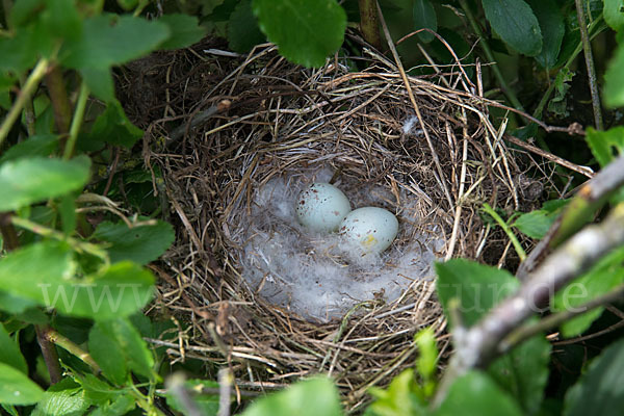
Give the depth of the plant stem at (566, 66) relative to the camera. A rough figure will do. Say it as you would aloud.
twenty-eight centimetres
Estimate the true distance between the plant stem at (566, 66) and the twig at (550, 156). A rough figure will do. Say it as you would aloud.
four centimetres
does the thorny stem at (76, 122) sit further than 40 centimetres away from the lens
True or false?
false
